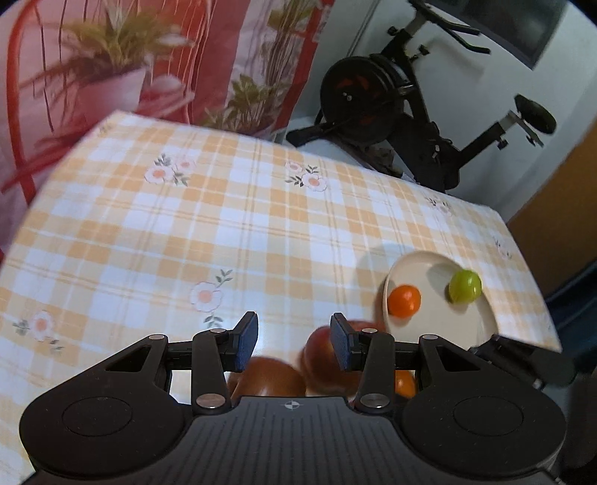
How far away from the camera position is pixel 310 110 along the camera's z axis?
148.9cm

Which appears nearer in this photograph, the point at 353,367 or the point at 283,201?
the point at 353,367

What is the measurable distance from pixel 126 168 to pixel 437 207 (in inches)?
20.03

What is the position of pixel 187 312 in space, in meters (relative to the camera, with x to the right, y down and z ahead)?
(-0.091, 0.053, 0.228)

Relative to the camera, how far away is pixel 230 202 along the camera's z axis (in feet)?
1.043

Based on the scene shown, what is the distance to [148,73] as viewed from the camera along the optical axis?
392 mm

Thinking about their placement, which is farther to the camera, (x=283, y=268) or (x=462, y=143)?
(x=462, y=143)

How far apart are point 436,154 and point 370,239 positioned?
3.169 feet

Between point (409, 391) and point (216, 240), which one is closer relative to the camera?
point (409, 391)

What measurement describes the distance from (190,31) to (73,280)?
495mm

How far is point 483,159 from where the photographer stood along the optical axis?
1.121 meters

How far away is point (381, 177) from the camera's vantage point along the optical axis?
461 mm

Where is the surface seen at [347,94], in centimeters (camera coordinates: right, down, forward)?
(27.7, -78.5, 121.0)

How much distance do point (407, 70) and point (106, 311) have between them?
4.377 feet

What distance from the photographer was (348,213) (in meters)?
0.368

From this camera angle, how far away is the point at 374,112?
3.851 ft

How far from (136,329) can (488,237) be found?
60.8 cm

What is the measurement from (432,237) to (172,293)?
0.373 meters

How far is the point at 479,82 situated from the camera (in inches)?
36.84

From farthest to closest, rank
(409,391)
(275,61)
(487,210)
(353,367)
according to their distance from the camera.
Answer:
(275,61), (487,210), (409,391), (353,367)

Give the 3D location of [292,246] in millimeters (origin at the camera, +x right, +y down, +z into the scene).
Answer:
(0, -7, 306)

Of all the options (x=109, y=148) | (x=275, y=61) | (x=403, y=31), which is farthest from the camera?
(x=403, y=31)

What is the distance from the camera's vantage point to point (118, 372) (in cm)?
6.3
